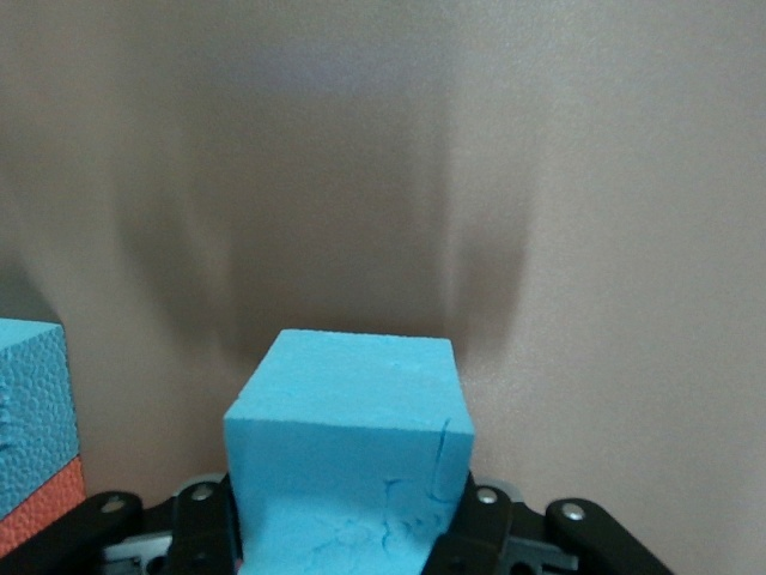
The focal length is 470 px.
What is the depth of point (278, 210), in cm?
16.3
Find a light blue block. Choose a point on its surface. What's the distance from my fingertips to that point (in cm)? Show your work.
Where the fingertips would meet: at (357, 468), depth ≈ 16.4 cm
Light blue block: at (350, 430), depth ≈ 10.7 cm
Forward = object depth - fingertip depth = 10.7 - 16.4 = -5.7 cm
Right of the fingertips ≈ 0.2 cm
Down from the fingertips ≈ -3.0 cm
Distance = √(forward² + right² + down²) = √((-5.7)² + 0.2² + (-3.0)²) = 6.4 cm
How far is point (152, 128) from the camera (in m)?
0.16
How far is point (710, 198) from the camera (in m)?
0.15
